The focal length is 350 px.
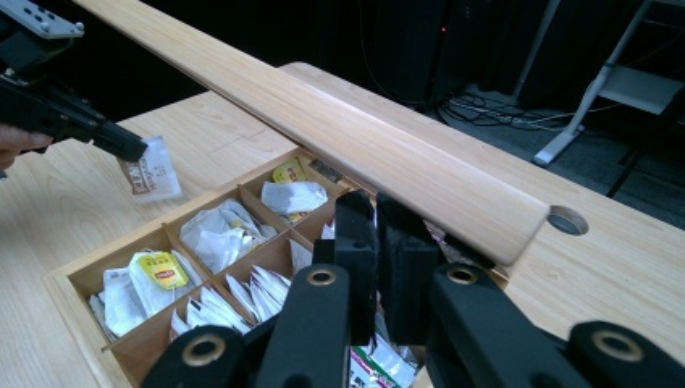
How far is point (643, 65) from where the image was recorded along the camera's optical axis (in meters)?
1.716

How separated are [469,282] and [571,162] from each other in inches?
75.73

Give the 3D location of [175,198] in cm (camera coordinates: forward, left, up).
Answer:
(39.7, 18.8, -0.4)

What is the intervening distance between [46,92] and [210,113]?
24.4 centimetres

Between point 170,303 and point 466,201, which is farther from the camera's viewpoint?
point 170,303

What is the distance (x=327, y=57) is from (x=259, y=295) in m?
1.444

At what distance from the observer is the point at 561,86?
6.695 feet

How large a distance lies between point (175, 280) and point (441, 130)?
43.5cm

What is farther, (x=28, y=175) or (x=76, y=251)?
(x=28, y=175)

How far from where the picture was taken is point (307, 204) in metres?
0.317

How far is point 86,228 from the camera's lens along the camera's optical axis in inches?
14.00

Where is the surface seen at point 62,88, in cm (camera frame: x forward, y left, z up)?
(31.6, 25.4, 9.7)

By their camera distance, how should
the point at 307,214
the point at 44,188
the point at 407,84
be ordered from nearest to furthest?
the point at 307,214 → the point at 44,188 → the point at 407,84

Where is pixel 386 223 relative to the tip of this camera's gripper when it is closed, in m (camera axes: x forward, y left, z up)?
(-0.028, -0.002, 0.001)

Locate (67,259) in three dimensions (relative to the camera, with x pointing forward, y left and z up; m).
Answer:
(0.327, 0.258, -0.061)

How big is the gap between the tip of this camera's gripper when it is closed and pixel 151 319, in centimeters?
17.5

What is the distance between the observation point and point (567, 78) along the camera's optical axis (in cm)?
199.8

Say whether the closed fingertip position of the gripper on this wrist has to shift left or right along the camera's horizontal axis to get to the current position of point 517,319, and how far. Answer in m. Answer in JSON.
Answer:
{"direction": "right", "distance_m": 0.021}

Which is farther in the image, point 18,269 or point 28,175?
point 28,175

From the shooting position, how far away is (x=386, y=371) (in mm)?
198

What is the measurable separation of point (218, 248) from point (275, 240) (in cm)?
4.3

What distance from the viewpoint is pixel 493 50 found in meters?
2.112

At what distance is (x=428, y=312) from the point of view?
0.077 meters

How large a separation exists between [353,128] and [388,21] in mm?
1803

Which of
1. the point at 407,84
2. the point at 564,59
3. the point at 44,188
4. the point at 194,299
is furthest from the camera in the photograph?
the point at 564,59

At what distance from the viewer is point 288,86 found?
3.86 inches

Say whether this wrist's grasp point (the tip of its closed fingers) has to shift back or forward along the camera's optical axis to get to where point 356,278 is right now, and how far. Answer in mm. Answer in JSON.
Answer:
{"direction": "back", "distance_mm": 36}
